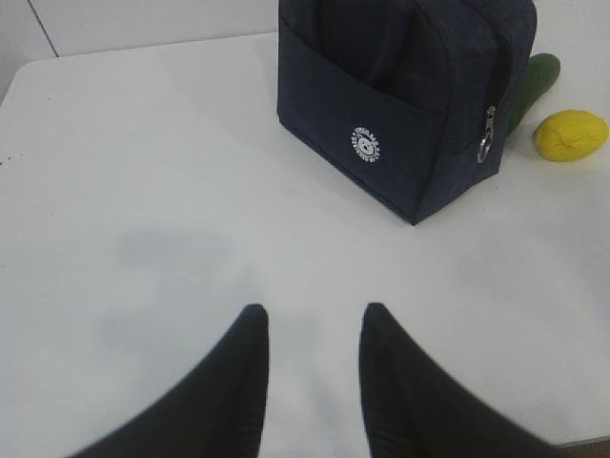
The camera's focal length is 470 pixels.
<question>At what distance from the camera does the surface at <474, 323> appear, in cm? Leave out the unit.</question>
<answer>37.7</answer>
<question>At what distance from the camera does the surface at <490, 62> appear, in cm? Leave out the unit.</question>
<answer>33.9</answer>
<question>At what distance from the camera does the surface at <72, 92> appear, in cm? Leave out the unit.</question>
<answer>60.6</answer>
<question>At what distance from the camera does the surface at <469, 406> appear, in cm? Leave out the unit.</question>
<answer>7.4</answer>
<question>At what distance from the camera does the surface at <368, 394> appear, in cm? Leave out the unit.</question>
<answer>10.5</answer>
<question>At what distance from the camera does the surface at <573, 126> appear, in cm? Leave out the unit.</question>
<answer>46.0</answer>
